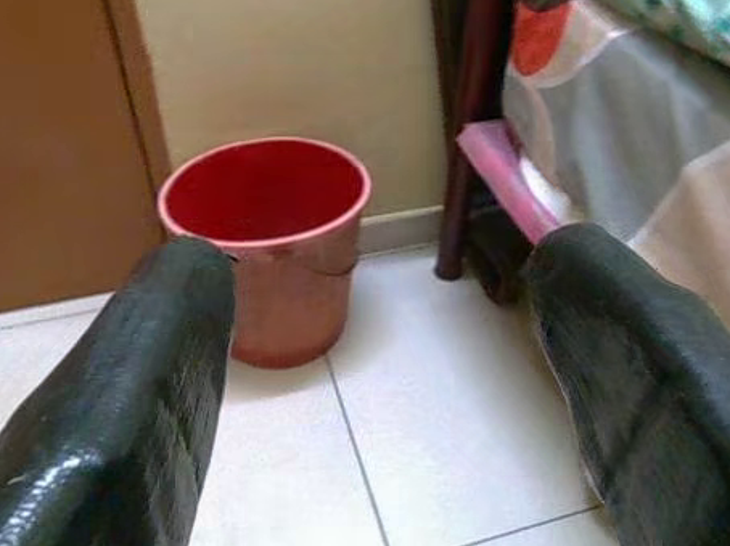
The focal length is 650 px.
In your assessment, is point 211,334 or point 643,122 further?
point 643,122

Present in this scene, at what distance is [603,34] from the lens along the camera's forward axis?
2.212 feet

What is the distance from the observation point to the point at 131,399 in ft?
0.20

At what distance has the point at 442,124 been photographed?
3.587ft

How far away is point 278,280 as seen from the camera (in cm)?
89.4

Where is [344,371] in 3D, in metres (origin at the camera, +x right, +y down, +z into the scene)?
(-0.032, 0.154, 1.046)

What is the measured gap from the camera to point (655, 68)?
24.21 inches

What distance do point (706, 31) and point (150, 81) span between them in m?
0.71

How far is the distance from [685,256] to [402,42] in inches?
21.71

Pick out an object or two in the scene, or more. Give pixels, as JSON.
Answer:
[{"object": "red bucket", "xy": [264, 241]}]

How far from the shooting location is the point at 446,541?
33.85 inches

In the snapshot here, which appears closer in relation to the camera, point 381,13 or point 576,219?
point 576,219

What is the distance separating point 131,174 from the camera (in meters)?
1.01

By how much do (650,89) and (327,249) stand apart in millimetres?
443

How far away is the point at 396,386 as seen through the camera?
3.372 ft

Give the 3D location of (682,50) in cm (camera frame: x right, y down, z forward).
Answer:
(29.5, -20.7, 60.2)

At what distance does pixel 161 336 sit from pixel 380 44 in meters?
0.96

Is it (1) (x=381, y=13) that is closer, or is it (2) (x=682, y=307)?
(2) (x=682, y=307)
